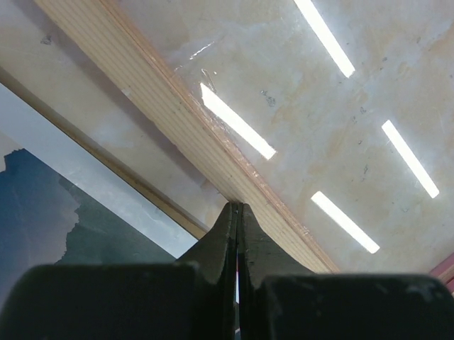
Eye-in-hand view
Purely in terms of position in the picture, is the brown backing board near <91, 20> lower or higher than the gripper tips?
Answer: higher
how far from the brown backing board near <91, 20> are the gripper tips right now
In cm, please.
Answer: roughly 9.9 cm
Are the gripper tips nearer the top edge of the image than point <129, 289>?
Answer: yes
